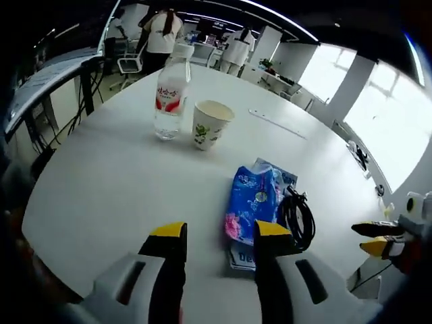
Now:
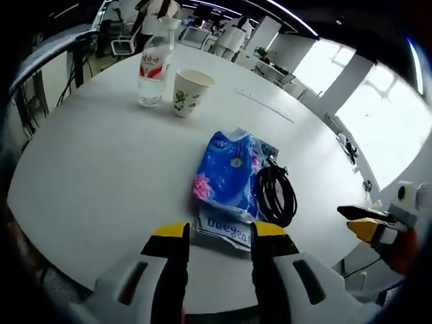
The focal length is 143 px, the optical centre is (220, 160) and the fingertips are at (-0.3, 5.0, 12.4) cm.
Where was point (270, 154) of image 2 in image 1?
[290, 182]
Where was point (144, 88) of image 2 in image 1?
[161, 121]
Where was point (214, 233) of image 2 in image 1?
[246, 267]
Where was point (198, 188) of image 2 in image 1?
[229, 229]
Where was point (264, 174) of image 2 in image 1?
[287, 204]
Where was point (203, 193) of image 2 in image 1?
[234, 232]
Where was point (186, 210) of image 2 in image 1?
[217, 246]
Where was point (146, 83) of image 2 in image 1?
[164, 116]
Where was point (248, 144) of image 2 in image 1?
[271, 178]
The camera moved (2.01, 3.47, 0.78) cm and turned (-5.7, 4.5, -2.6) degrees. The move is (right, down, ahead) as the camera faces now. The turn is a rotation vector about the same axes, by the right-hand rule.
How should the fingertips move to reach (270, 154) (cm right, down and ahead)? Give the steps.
Match in image 1: (290, 182)
Lens distortion: too large to triangulate
Depth by eye ≈ 27.5 cm
Right of the camera ≈ 10.1 cm
Down from the camera ≈ -1.2 cm
From the fingertips = (right, down, depth) − fingertips = (10.1, -1.2, 27.5) − (-0.3, 5.0, 12.4) = (10.4, -6.2, 15.1) cm
Between the fingers? no
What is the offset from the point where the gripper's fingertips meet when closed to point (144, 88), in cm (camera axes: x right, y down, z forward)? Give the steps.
Match in image 1: (161, 121)
Lens distortion: too large to triangulate
Depth by eye ≈ 20.4 cm
Right of the camera ≈ -13.6 cm
Down from the camera ≈ -12.8 cm
From the fingertips = (right, down, depth) − fingertips = (-13.6, -12.8, 20.4) − (-0.3, 5.0, 12.4) = (-13.3, -17.8, 8.0) cm
Between the fingers? no
